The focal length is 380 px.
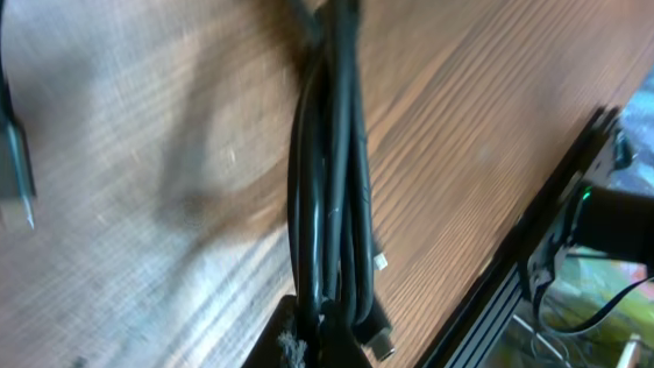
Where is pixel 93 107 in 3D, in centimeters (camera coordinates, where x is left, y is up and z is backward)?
(7.7, 2.5, -12.2)

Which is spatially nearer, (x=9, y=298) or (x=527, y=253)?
(x=9, y=298)

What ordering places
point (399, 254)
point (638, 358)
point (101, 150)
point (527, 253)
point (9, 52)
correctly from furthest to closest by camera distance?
point (638, 358) → point (527, 253) → point (399, 254) → point (101, 150) → point (9, 52)

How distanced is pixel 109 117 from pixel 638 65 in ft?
2.14

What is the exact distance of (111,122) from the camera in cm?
12.6

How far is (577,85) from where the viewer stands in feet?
1.30

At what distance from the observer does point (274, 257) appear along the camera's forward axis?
0.18 metres

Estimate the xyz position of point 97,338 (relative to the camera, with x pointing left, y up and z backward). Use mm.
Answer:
(87, -58, -139)

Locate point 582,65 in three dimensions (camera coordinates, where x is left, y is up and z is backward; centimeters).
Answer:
(-26.1, 12.1, -39.2)

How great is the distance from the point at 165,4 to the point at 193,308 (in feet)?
0.40

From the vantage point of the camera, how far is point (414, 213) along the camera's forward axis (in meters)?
0.26

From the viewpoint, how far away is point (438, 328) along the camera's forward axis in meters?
0.32

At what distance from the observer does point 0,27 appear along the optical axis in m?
0.10

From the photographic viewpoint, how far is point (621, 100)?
1.674 ft

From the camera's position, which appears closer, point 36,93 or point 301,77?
point 36,93

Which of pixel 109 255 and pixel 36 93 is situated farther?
pixel 109 255

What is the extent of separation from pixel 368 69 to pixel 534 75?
0.20 meters

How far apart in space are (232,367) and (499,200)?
0.858ft

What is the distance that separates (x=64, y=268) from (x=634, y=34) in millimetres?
636

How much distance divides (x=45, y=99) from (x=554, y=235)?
1.294ft

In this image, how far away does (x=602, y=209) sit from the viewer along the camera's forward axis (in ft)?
1.15

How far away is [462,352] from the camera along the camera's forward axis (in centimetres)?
31.1

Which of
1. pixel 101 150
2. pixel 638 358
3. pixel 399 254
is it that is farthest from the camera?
pixel 638 358
